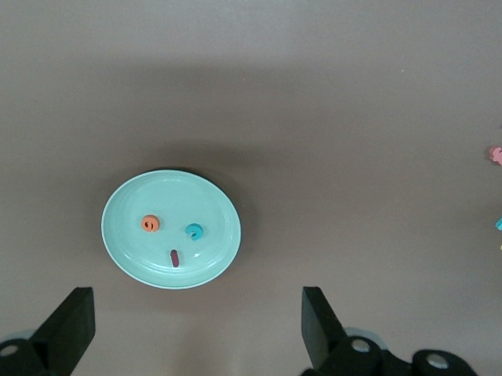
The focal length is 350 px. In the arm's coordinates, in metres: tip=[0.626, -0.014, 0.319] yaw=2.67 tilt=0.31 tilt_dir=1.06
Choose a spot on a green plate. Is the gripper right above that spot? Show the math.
Green plate: pixel (128, 212)
Where the gripper would land: (215, 111)
Error right in the image ≈ -0.129 m
Error up in the image ≈ -0.142 m
Image right, in the arm's axes = (cos(yaw), sin(yaw)) = (cos(2.67), sin(2.67)) = (-0.891, 0.454)
Image up, in the arm's axes = (-sin(yaw), cos(yaw)) = (-0.454, -0.891)
Move = error right × image right + error up × image up = -0.129 × (-0.891, 0.454) + (-0.142) × (-0.454, -0.891) = (0.179, 0.068) m
Target = tip + move = (0.626, -0.014) + (0.179, 0.068) = (0.805, 0.054) m
Distance to move = √(0.179² + 0.068²) = 0.191 m
Lined up (within 0.02 m)? 0.191 ≥ 0.02, so no
